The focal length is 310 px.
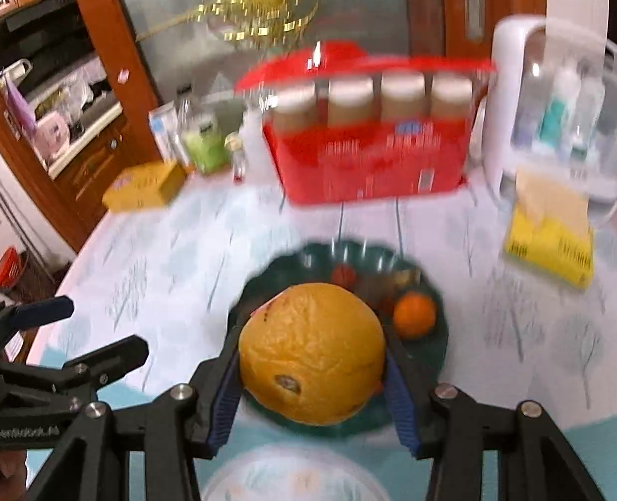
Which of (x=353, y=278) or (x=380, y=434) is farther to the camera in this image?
(x=353, y=278)

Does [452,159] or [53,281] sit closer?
[452,159]

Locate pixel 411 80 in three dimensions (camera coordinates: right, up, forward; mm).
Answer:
(122, 204, 308)

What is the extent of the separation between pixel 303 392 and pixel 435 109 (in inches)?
14.26

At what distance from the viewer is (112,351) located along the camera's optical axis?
11.9cm

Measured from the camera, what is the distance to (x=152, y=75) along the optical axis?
1.697ft

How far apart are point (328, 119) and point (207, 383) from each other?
339mm

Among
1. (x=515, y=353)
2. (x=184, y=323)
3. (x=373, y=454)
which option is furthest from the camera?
(x=184, y=323)

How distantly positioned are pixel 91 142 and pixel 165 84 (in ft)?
3.273

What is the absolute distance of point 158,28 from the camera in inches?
17.12

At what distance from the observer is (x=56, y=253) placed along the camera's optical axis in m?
1.177

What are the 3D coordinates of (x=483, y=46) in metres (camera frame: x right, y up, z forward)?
(0.302, 0.356, 0.372)

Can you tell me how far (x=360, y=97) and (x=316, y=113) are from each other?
0.057 meters

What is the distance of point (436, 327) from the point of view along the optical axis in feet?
0.943

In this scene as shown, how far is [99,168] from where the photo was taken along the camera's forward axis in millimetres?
1232

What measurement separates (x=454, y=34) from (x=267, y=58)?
346mm

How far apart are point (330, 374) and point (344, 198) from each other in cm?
38.2

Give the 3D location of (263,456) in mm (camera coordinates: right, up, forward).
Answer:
(-46, -208, 252)

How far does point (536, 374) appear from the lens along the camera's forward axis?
244 millimetres

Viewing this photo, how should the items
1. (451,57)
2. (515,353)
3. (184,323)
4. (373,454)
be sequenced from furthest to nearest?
(451,57), (184,323), (515,353), (373,454)

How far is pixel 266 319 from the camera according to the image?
0.339 feet

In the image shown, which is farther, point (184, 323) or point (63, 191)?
point (63, 191)

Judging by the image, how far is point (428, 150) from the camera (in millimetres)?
366
